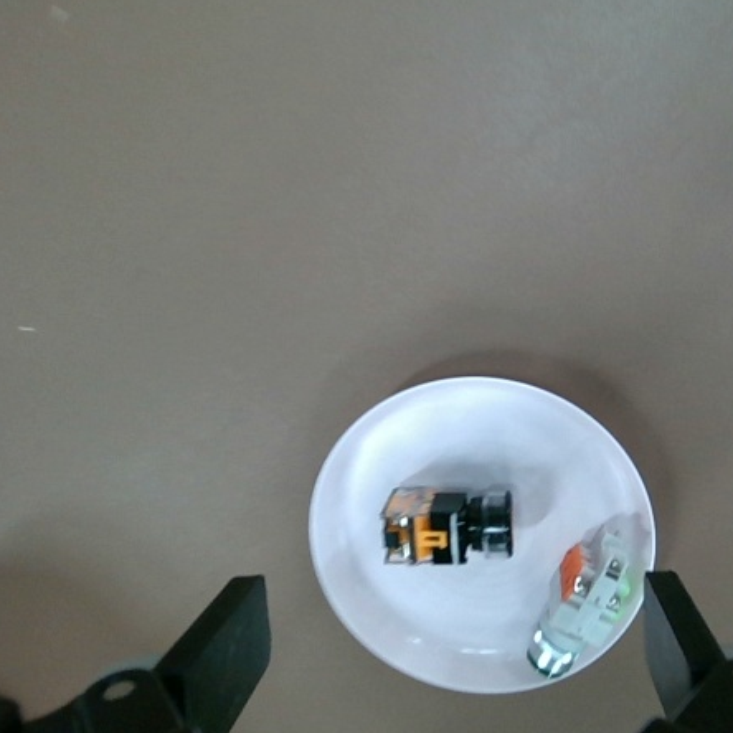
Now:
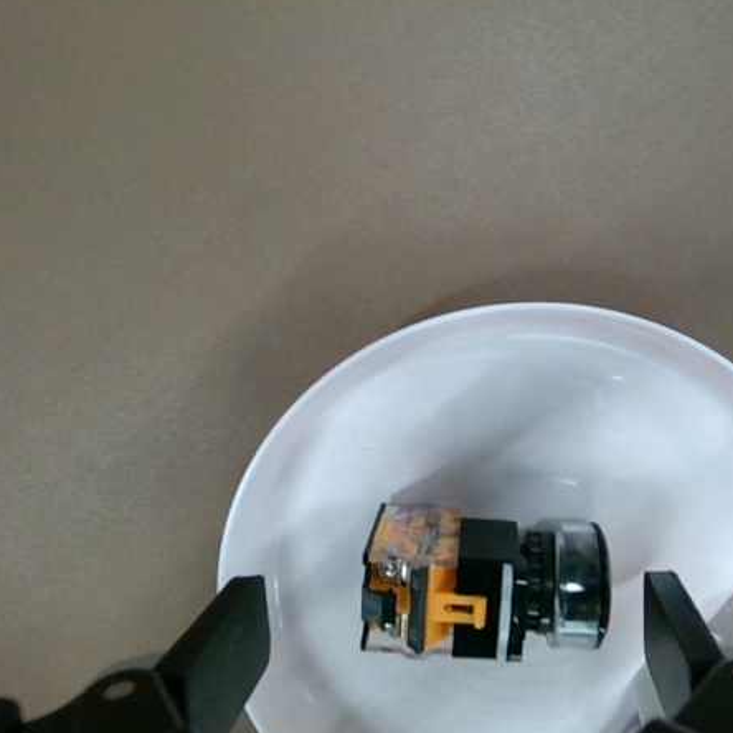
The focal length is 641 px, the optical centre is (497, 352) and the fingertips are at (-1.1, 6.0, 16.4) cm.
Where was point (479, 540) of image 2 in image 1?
[441, 503]
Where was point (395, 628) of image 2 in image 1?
[402, 551]
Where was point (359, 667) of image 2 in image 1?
[384, 573]
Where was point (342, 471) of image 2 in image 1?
[371, 471]
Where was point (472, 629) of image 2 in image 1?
[439, 549]
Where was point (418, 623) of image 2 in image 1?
[413, 547]
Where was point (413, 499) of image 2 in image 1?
[412, 484]
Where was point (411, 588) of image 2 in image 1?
[409, 529]
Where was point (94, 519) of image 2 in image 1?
[242, 508]
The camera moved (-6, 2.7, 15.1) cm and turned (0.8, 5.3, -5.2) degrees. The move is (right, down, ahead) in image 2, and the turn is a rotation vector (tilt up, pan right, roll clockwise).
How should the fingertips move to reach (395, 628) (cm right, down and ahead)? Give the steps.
Match in image 1: (402, 551)
Lens distortion: small
Without the rotation = (402, 551) rotated by (-0.8, -5.3, 5.2) degrees = (321, 552)
Parallax in y = 552 - 628 = -76 px
Pixels from centre = 552 - 352 = 200 px
Depth = (focal length * move down - pixels from centre * move ahead) / parallax = (641 * 2.7 - 200 * 15.1) / (-76) = (1730.7 - 3020) / (-76) = -1289.3 / (-76) = 17.0 cm
Right of the camera = (x - centre x) * depth / focal length = (395 - 497) * 17.0 / 641 = -2.7 cm
Down from the camera = (y - centre y) * depth / focal length = (628 - 352) * 17.0 / 641 = 7.3 cm
From the fingertips = (right, down, depth) - fingertips = (-2.7, 7.3, 17.0) - (-1.1, 6.0, 16.4) = (-1.6, 1.3, 0.6) cm
Between the fingers? maybe
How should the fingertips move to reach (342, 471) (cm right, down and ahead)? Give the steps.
Match in image 1: (371, 471)
Lens distortion: small
Without the rotation = (371, 471) rotated by (-0.8, -5.3, 5.2) degrees = (297, 468)
Parallax in x = 297 - 342 = -45 px
Pixels from centre = 297 - 497 = -200 px
Depth = (focal length * move right - pixels from centre * move ahead) / parallax = (641 * (-6) - (-200) * 15.1) / (-45) = (-3846 - (-3020)) / (-45) = -826 / (-45) = 18.4 cm
Right of the camera = (x - centre x) * depth / focal length = (342 - 497) * 18.4 / 641 = -4.4 cm
Down from the camera = (y - centre y) * depth / focal length = (471 - 352) * 18.4 / 641 = 3.4 cm
From the fingertips = (right, down, depth) - fingertips = (-4.4, 3.4, 18.4) - (-1.1, 6.0, 16.4) = (-3.3, -2.6, 2.0) cm
Between the fingers? no
